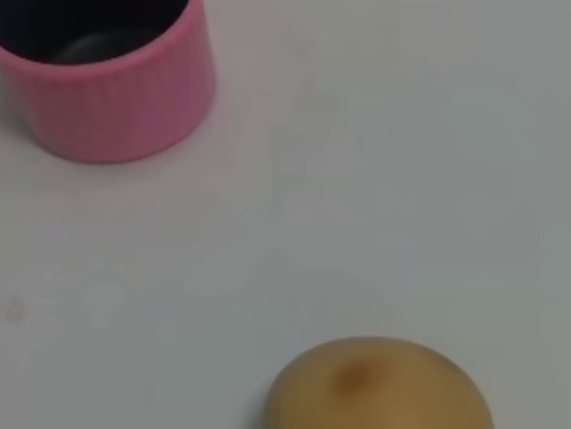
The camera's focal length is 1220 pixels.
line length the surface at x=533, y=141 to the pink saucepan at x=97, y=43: 191 mm.
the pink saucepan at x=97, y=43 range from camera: 541 mm.
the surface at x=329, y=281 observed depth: 458 mm.
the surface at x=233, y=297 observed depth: 458 mm.
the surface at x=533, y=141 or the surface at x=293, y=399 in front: The surface at x=293, y=399.
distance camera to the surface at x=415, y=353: 385 mm.
